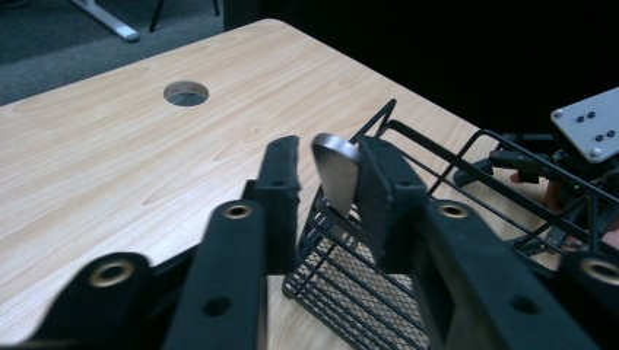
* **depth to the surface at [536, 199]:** 36.0 cm
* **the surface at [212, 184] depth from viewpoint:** 28.8 cm
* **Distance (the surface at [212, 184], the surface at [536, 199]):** 35.6 cm
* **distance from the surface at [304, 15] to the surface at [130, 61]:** 83.0 cm
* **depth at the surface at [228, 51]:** 44.0 cm
